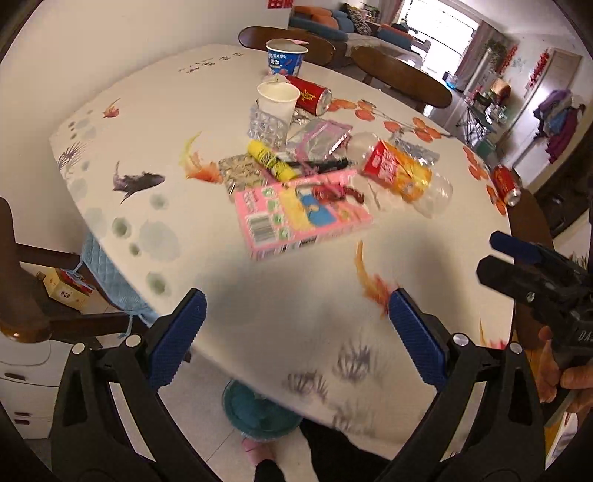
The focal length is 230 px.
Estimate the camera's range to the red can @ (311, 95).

39.0 centimetres

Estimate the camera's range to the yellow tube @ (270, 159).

31.3 centimetres

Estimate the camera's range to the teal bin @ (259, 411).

64.3 centimetres

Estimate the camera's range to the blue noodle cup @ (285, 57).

40.2 centimetres

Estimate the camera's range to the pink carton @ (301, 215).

27.2 centimetres

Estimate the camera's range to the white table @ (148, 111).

38.8 centimetres

